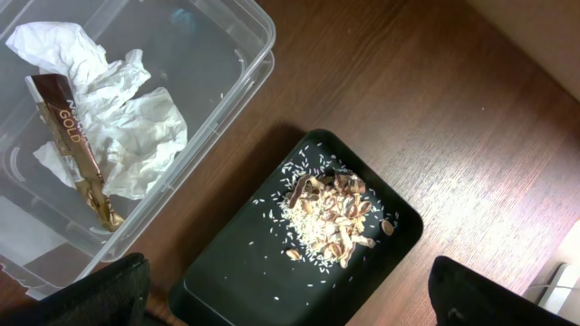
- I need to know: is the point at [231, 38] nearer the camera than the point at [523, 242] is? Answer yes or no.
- yes
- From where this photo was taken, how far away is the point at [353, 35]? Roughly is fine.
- 37cm, roughly.
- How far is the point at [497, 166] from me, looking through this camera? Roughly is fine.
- Somewhere near 40cm.
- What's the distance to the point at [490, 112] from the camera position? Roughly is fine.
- 40cm, roughly.
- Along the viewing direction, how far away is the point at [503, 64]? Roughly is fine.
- I'd estimate 40cm.
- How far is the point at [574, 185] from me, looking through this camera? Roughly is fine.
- 42cm from the camera.
